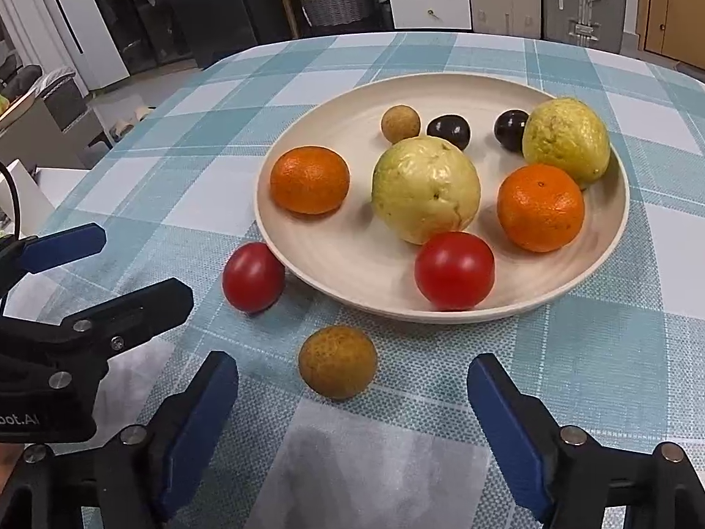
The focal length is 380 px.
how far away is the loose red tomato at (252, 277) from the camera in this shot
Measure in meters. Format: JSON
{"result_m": 0.167}
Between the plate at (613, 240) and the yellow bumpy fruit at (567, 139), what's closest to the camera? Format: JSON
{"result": "plate"}
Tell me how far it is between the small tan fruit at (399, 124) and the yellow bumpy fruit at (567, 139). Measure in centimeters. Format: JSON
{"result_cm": 10.9}
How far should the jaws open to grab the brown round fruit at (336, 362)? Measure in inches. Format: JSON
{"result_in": 1.2}
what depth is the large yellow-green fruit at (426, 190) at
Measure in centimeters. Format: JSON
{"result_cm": 15.0}
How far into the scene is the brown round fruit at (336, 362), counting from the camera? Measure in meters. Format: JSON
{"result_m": 0.133}
